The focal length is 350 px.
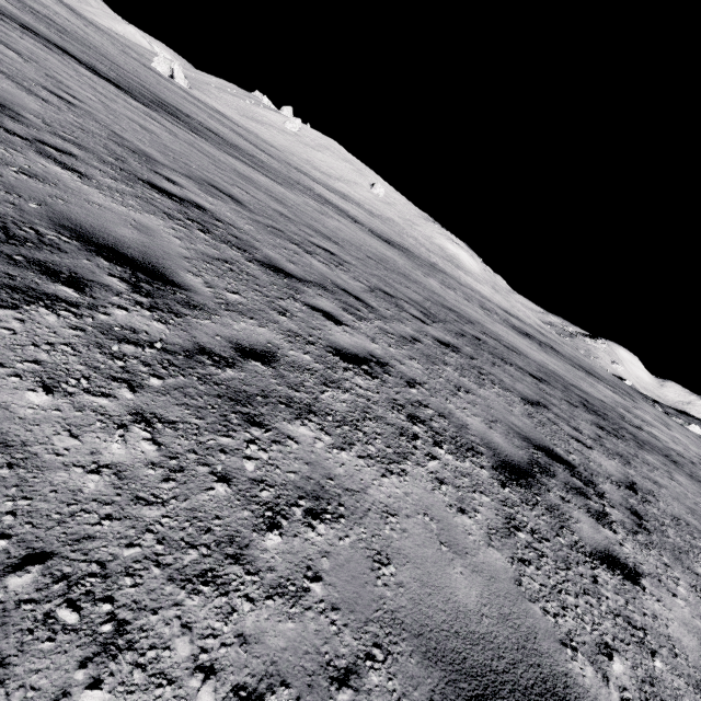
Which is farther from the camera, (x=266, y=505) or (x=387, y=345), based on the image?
(x=387, y=345)

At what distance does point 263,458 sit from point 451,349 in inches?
242

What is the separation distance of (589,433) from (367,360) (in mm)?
7035

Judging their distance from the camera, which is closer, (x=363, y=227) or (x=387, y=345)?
(x=387, y=345)

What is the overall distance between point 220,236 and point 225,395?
12.0ft

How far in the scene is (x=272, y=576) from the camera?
4.86 ft

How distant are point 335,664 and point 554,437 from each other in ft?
19.7

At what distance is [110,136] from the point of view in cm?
651

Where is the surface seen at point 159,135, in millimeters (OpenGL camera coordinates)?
(-5406, 6088, -9914)

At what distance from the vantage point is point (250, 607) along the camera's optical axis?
1.34m

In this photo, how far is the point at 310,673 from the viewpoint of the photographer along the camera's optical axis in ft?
4.17

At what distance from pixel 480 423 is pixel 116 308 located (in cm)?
415

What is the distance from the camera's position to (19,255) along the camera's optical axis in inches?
90.5

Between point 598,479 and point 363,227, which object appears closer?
point 598,479

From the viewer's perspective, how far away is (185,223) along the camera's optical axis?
4715 mm

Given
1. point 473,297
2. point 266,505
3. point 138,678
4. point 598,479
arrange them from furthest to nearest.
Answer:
point 473,297, point 598,479, point 266,505, point 138,678

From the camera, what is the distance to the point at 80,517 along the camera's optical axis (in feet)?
4.18

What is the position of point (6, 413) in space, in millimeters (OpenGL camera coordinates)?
(-1406, -257, -1431)

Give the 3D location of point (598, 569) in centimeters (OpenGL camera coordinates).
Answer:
(219, -193, -310)

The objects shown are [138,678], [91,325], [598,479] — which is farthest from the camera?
[598,479]

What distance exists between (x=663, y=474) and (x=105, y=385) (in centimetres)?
1221

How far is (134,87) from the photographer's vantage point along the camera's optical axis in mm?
19109

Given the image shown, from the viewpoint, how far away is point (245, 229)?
6.32 m
